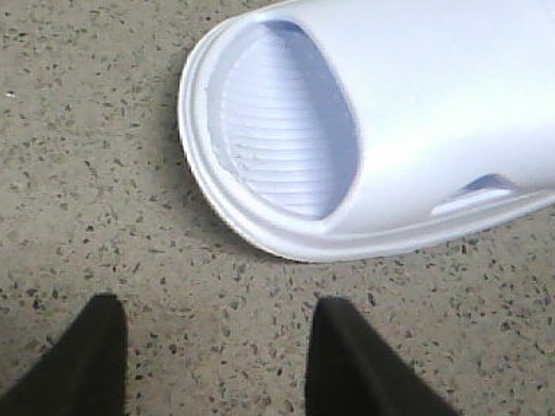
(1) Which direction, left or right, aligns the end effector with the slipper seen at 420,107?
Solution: right
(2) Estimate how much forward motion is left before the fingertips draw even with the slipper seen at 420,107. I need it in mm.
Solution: 111
